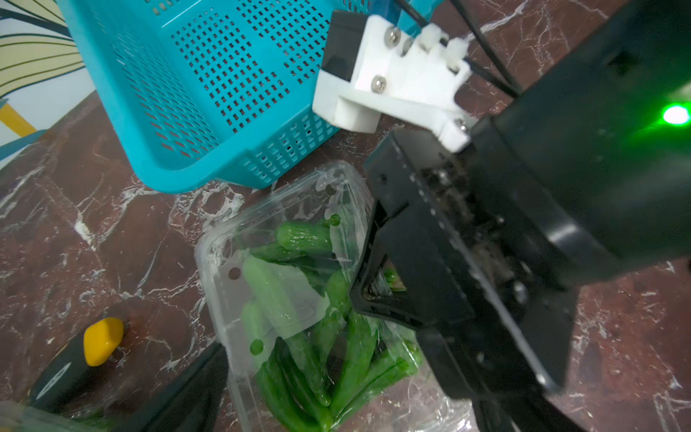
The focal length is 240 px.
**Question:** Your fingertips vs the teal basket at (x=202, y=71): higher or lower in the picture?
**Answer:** Lower

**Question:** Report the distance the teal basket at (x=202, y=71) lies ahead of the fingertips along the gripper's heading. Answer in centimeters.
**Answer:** 26.6 centimeters

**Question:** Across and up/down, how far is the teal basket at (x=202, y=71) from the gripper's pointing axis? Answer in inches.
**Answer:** Left: 6.6 inches, up: 4.0 inches

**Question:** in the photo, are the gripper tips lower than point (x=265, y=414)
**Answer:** No

